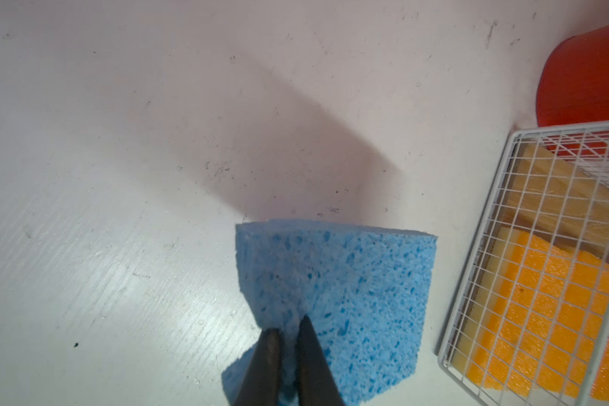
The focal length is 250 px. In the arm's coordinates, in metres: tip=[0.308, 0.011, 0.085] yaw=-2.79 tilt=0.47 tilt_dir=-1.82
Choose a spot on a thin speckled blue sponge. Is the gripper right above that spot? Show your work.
Thin speckled blue sponge: pixel (343, 274)
Going straight down, the gripper lands at: (284, 334)
Gap right in the picture: about 0.026 m
Gap up in the picture: about 0.017 m
Picture right, in the arm's axes = (cos(yaw), sin(yaw)) = (cos(-2.79), sin(-2.79)) = (-0.939, -0.344)
Picture up, in the arm's axes = (-sin(yaw), cos(yaw)) = (0.344, -0.939)
Move = gap right * picture right + gap up * picture up = 0.026 * (-0.939, -0.344) + 0.017 * (0.344, -0.939) = (-0.019, -0.025) m
Target = tip + move = (0.308, 0.011) + (-0.019, -0.025) = (0.289, -0.014) m
Distance to move = sqrt((-0.019)^2 + (-0.025)^2) = 0.031 m
Lined up (within 0.02 m)? 0.031 >= 0.02, so no
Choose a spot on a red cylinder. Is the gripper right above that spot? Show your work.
Red cylinder: pixel (586, 83)
Going straight down, the gripper lands at: (284, 334)
Gap right in the picture: about 0.252 m
Gap up in the picture: about 0.117 m
Picture right, in the arm's axes = (cos(yaw), sin(yaw)) = (cos(-2.79), sin(-2.79)) = (-0.939, -0.344)
Picture up, in the arm's axes = (-sin(yaw), cos(yaw)) = (0.344, -0.939)
Move = gap right * picture right + gap up * picture up = 0.252 * (-0.939, -0.344) + 0.117 * (0.344, -0.939) = (-0.196, -0.197) m
Target = tip + move = (0.308, 0.011) + (-0.196, -0.197) = (0.112, -0.186) m
Distance to move = sqrt((-0.196)^2 + (-0.197)^2) = 0.278 m
Lined up (within 0.02 m)? 0.278 >= 0.02, so no
